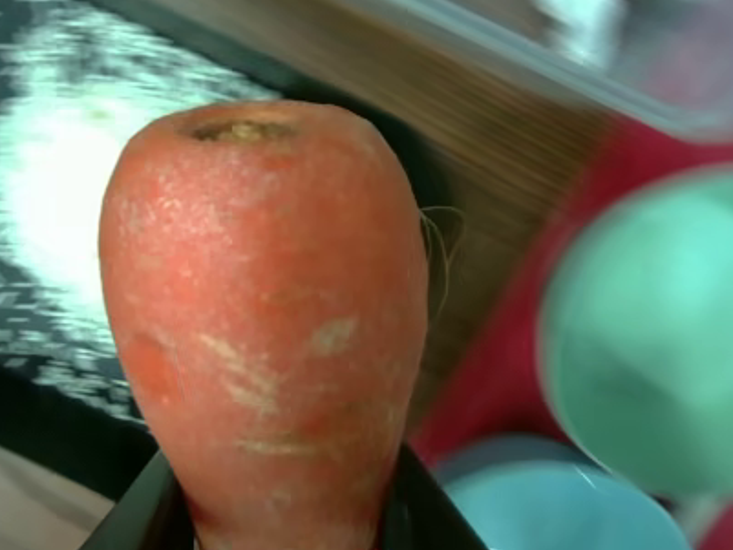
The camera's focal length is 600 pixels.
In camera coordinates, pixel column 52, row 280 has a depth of 25 cm.
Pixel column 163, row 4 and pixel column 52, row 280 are 13 cm apart.
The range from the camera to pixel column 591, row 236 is 26 cm.
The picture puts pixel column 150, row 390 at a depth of 7 cm.
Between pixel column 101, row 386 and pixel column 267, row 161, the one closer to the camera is pixel column 267, row 161.
